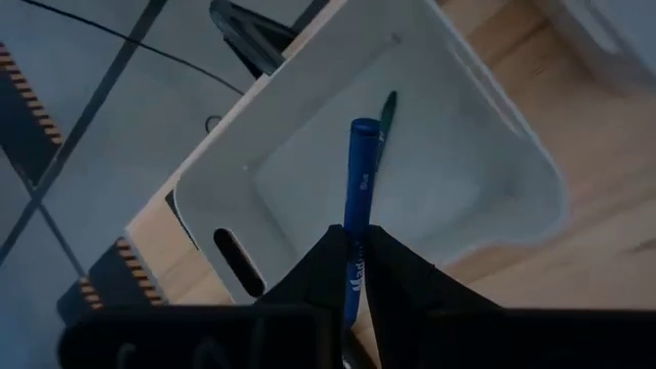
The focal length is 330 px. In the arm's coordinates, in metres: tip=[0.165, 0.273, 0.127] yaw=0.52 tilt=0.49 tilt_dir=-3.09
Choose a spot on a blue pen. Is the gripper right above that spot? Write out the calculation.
Blue pen: at (358, 195)
Spot straight below the gripper: (429, 191)
Error right in the image ≈ 0.004 m
Error up in the image ≈ 0.019 m
Image right, in the arm's axes = (cos(yaw), sin(yaw)) = (cos(0.52), sin(0.52)) = (0.868, 0.497)
Image up, in the arm's axes = (-sin(yaw), cos(yaw)) = (-0.497, 0.868)
Move = error right · image right + error up · image up = 0.004 · (0.868, 0.497) + 0.019 · (-0.497, 0.868) = (-0.006, 0.018) m
New position = tip + move = (0.165, 0.273) + (-0.006, 0.018) = (0.159, 0.291) m
Distance to move = √((-0.006)² + 0.018²) = 0.019 m
Lined up (within 0.02 m)? 0.019 < 0.02, so yes
